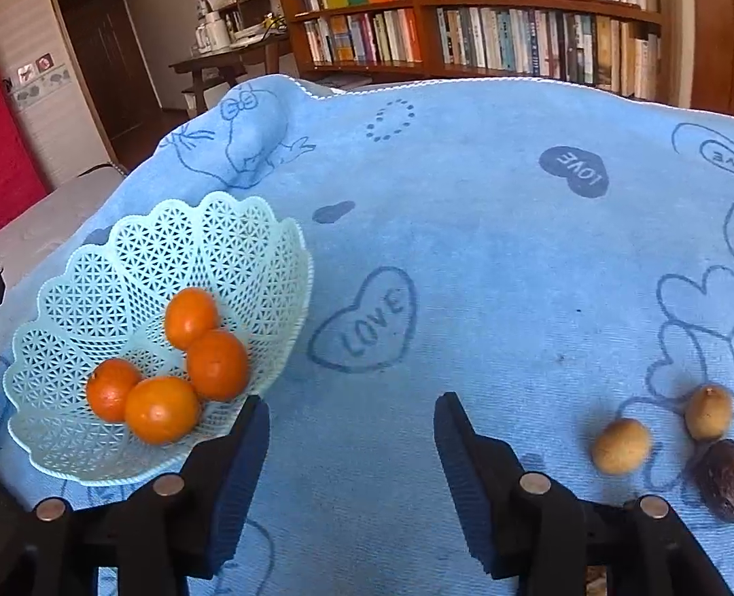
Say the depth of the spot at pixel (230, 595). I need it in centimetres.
About 14.5 centimetres from the camera.
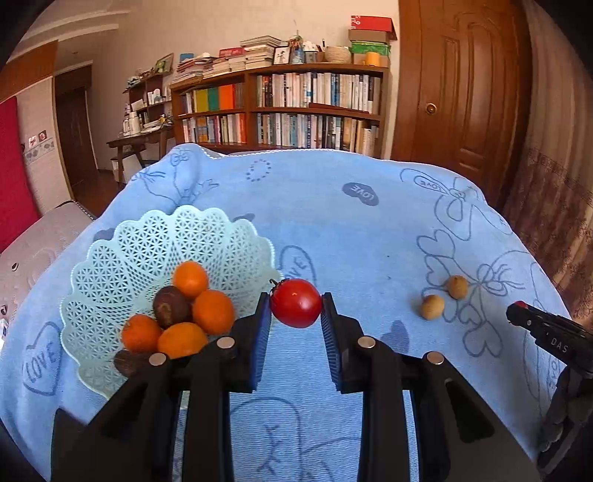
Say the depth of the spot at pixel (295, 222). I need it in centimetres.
About 31.6 centimetres from the camera.
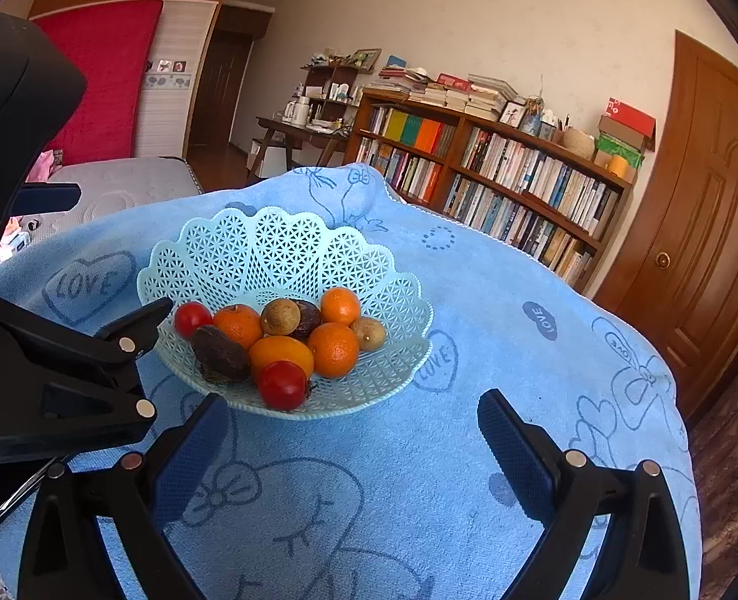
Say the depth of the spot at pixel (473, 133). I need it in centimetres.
About 128.6 centimetres from the camera.
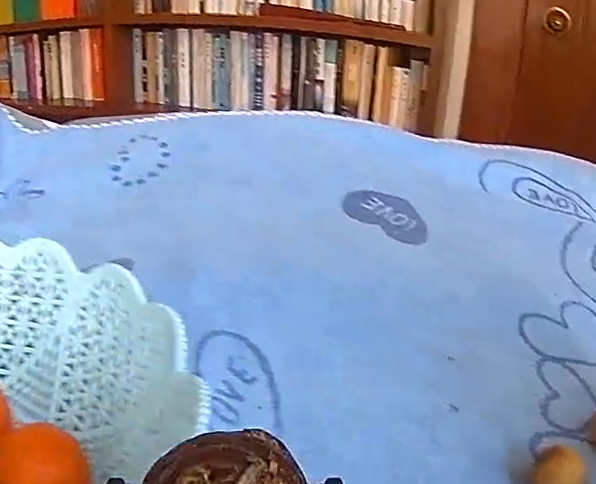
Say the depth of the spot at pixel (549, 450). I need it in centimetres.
About 21.3 centimetres from the camera.
